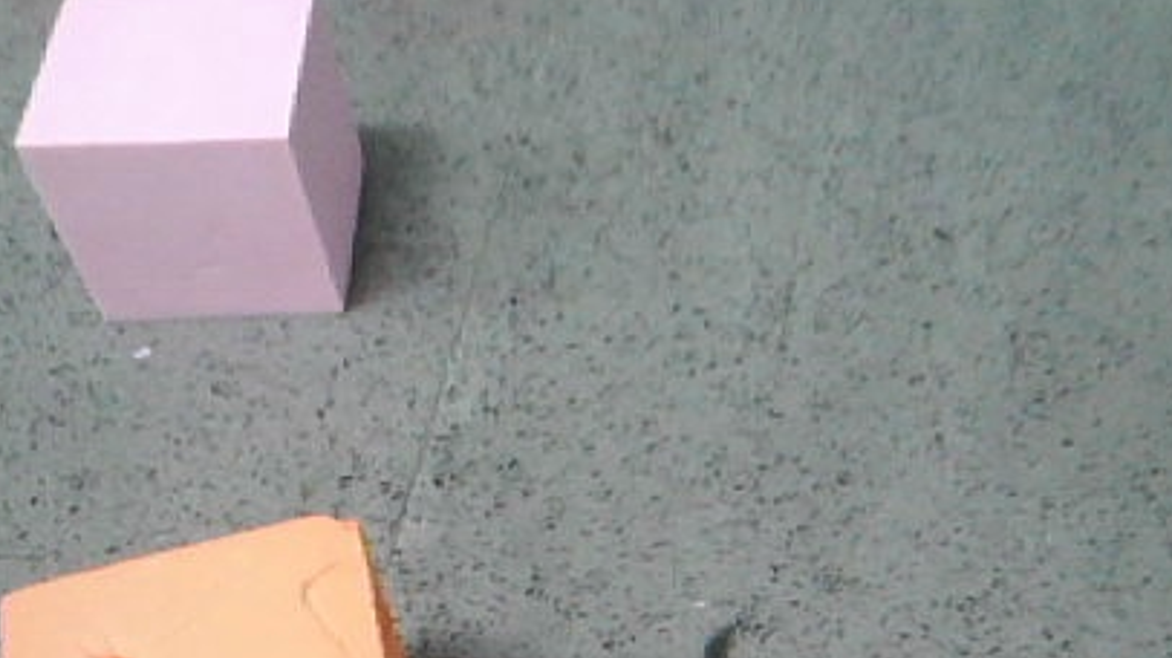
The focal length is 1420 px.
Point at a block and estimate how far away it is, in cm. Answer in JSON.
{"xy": [186, 142], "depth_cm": 32.5}
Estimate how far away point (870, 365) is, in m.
0.359
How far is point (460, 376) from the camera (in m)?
0.360
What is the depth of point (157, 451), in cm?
34.7
